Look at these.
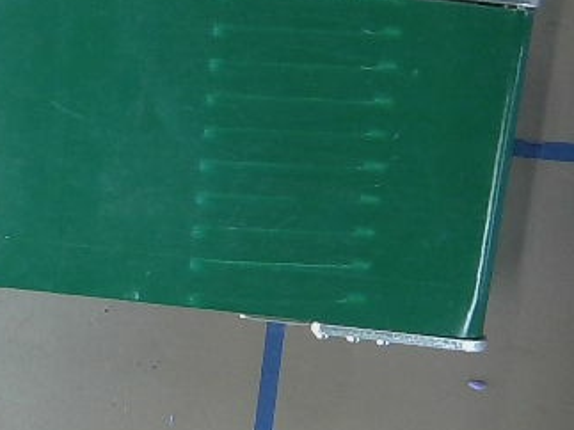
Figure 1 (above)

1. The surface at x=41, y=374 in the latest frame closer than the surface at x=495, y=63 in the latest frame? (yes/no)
no
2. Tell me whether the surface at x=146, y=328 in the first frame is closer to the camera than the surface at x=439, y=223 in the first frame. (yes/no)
no
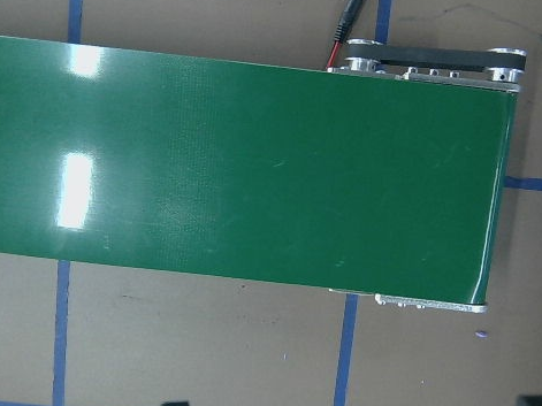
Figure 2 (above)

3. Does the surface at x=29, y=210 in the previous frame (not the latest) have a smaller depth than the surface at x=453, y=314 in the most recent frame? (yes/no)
yes
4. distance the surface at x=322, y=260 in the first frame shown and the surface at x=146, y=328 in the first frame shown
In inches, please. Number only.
4.9
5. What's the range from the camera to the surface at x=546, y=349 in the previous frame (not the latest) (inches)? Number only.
18.4
